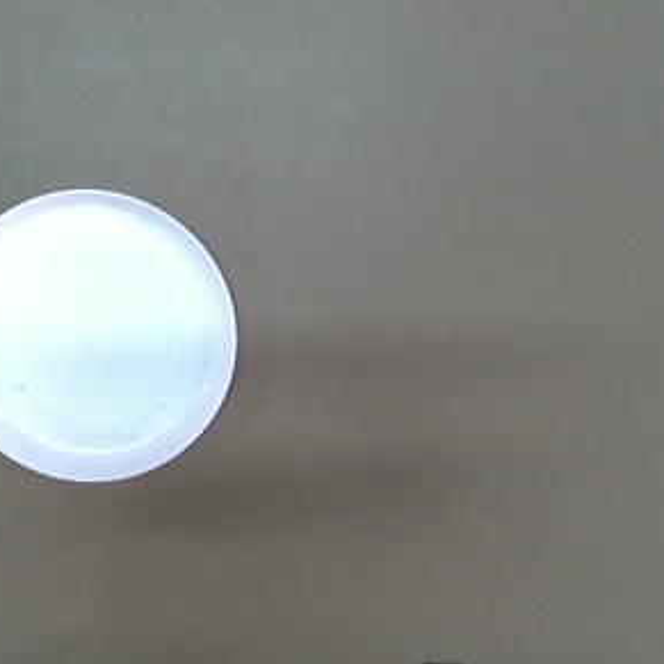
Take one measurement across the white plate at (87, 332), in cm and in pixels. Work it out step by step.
Physical size ~ 18.2 cm
Edges: (88, 190), (88, 480)
Apparent size = 480 - 190 = 290 px
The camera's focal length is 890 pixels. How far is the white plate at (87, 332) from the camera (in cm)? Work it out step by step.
Depth = focal length * physical size / apparent size = 890 * 18.2 / 290 = 55.9 cm
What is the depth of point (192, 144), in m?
0.543
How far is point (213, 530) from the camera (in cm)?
58.6
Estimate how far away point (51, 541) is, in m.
0.588
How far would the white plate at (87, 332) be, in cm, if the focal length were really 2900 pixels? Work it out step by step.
Depth = focal length * physical size / apparent size = 2900 * 18.2 / 290 = 182.0 cm
